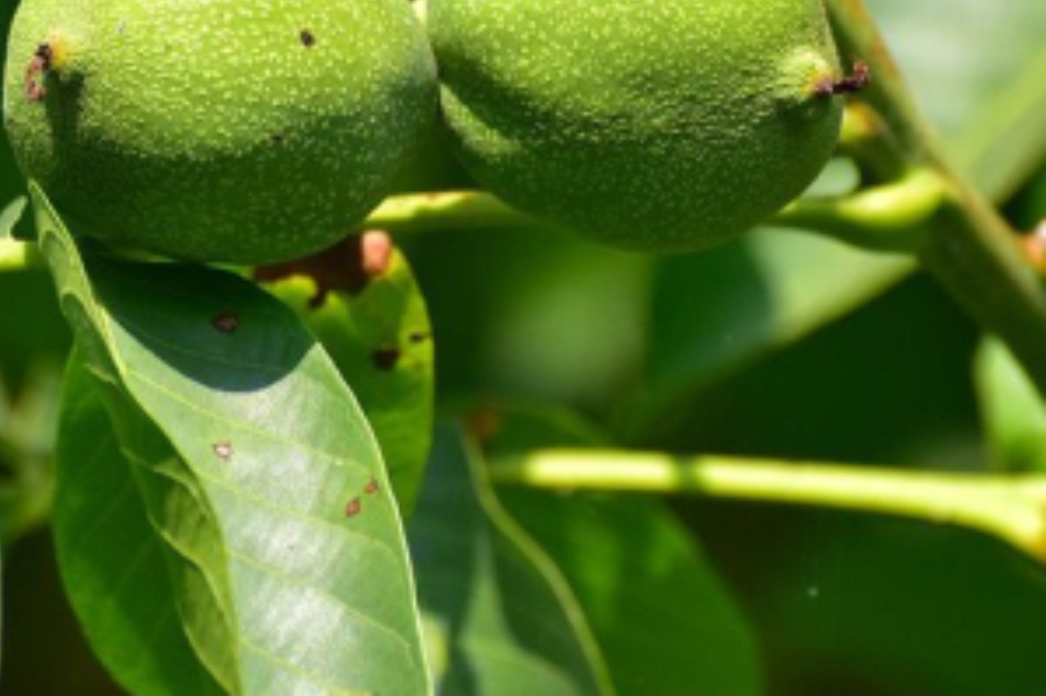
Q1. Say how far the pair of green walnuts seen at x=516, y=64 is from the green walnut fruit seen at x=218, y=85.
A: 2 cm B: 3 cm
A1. B

